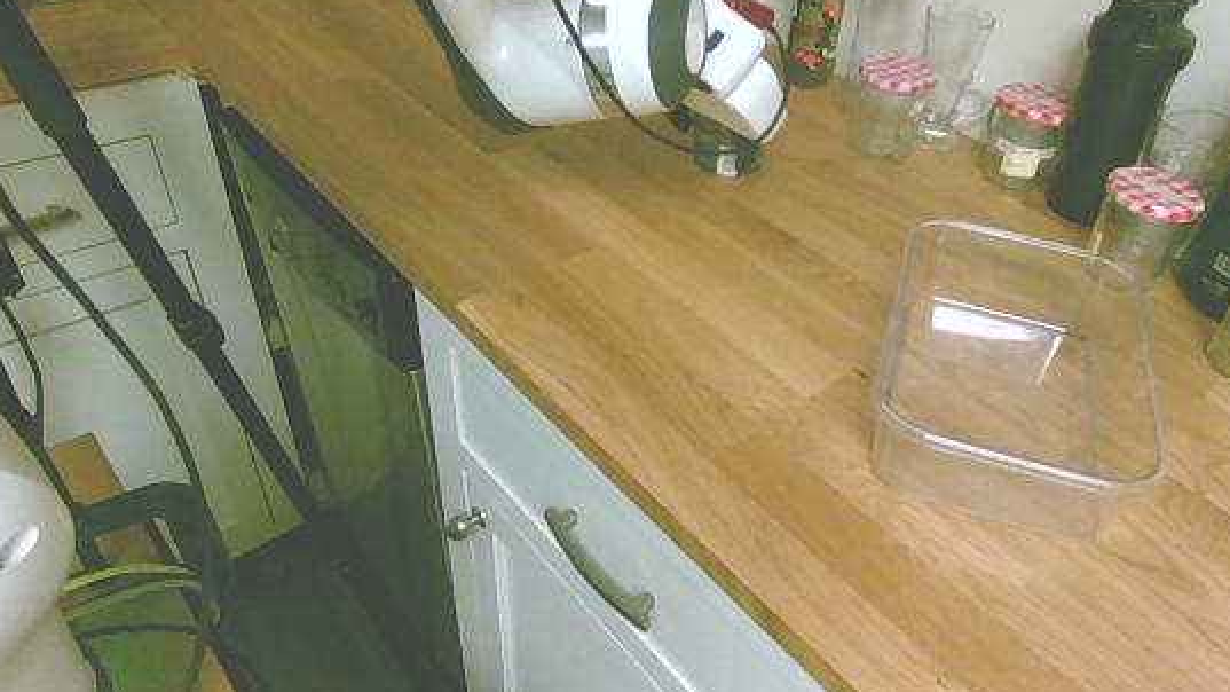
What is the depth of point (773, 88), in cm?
75.7
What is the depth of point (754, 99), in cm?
74.8
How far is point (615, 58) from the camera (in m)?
0.609
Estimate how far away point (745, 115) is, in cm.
75.2
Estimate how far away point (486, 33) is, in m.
0.632
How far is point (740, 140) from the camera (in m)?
0.847
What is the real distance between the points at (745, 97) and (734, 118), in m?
0.047
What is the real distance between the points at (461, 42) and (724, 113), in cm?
24.9
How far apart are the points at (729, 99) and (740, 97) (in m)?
0.014
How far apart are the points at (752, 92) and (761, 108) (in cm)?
1.8
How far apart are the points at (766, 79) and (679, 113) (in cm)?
18.3
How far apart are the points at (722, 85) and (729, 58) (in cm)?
2.4
